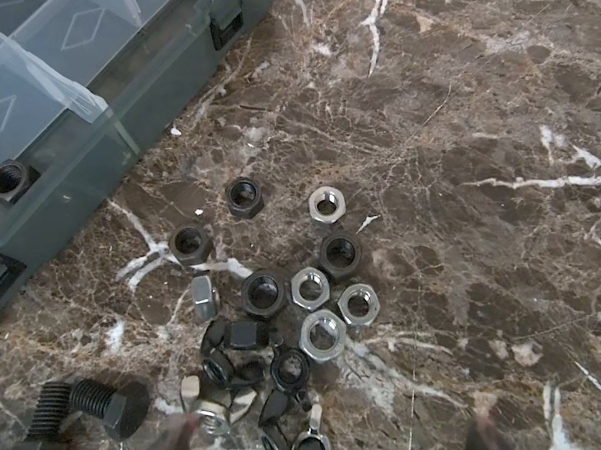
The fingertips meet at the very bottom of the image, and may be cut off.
Question: How far laterally do the gripper fingers have to travel to be aligned with the silver nut at pixel [310, 282]? Use centimetres. A rough figure will do. Reply in plain English.
Answer: Probably 1 cm to the left.

Question: How far ahead, along the approach direction, is the black nut at pixel [244, 194] from the gripper fingers? Use centimetres. A rough figure will do. Reply in plain English.
Answer: 17 cm from the fingertips.

Question: Left or right of the claw is the black nut at pixel [244, 194]? Reply in plain English.
Answer: Easy: left.

Question: Quick one: depth of the black screw at pixel [42, 446]? Use centimetres. A rough figure will do. Reply in plain English.
Answer: Its depth is about 19 cm.

Question: What's the sideways correction so the jaws line up with the black screw at pixel [42, 446]? Use centimetres. A rough figure will do. Reply in plain English.
Answer: My estimate is 13 cm to the left.

